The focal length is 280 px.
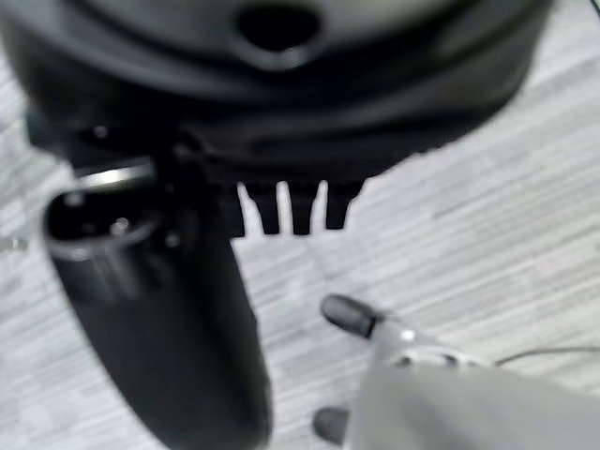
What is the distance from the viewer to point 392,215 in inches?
24.18

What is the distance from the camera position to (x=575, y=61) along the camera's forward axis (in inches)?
22.30

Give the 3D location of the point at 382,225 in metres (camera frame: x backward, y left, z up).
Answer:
(-0.617, -0.181, 0.020)

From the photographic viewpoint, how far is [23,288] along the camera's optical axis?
781 mm

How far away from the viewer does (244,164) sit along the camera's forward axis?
6.4 cm

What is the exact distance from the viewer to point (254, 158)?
0.06 m

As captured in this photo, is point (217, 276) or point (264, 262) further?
point (264, 262)

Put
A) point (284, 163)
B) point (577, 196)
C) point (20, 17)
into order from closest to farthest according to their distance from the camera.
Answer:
point (20, 17) → point (284, 163) → point (577, 196)

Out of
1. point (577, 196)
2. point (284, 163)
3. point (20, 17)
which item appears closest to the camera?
point (20, 17)

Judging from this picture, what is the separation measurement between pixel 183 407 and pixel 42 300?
3.210 feet

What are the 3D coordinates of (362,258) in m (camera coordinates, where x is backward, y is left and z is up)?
(-0.624, -0.140, -0.052)

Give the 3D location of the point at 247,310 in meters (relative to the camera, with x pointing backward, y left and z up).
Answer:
(-0.077, 0.014, -0.021)

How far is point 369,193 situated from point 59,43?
0.61m

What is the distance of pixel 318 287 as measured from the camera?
640 mm

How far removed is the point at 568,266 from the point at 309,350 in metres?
0.56

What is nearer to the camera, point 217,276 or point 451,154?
point 217,276

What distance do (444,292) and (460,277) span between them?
0.143 ft

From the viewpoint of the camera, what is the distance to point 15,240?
75.4 centimetres

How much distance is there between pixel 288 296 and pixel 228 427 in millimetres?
587

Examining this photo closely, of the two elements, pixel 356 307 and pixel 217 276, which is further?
pixel 356 307

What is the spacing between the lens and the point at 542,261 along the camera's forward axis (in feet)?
1.87

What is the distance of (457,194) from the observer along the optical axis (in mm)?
595

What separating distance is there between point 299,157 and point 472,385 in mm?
156
